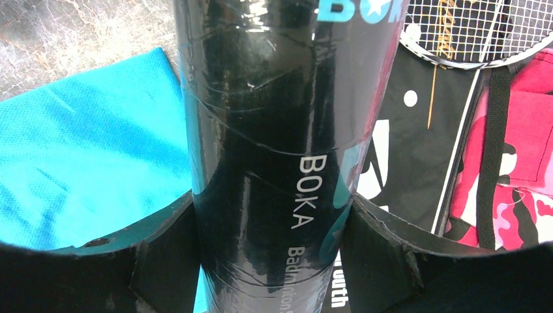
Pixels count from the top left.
From where the picture was taken, the point at [302, 259] is about 0.10 m away.
From where the picture was taken, the point at [371, 99] is about 0.07 m away.
From where the picture was taken, the point at [320, 163] is about 0.07 m away.
